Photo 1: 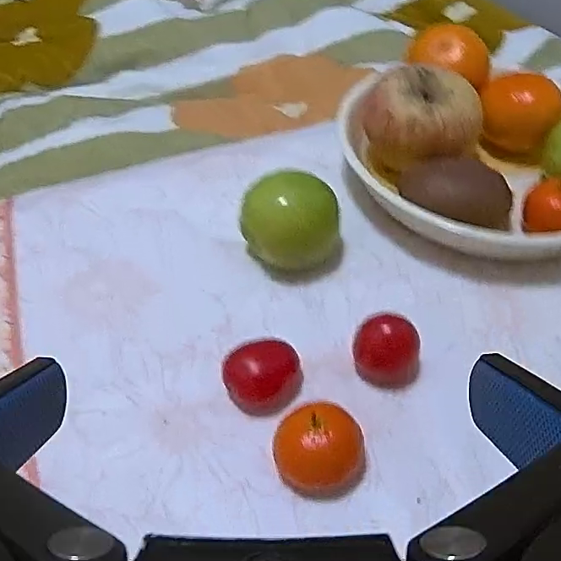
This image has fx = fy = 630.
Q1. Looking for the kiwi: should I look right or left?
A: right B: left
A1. A

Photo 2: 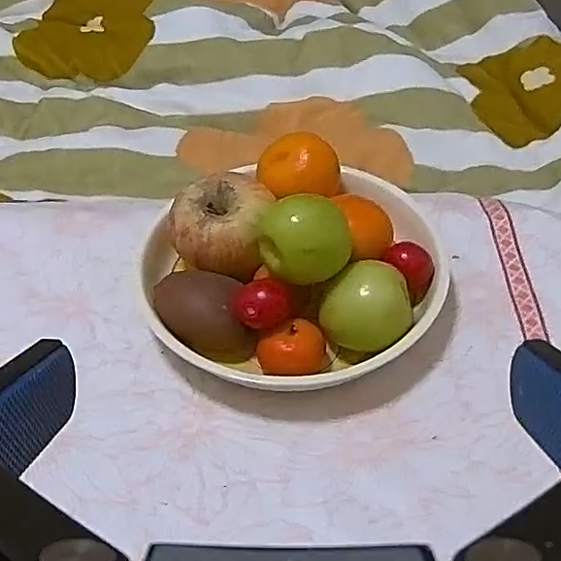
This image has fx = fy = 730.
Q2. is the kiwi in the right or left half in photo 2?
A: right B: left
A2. B

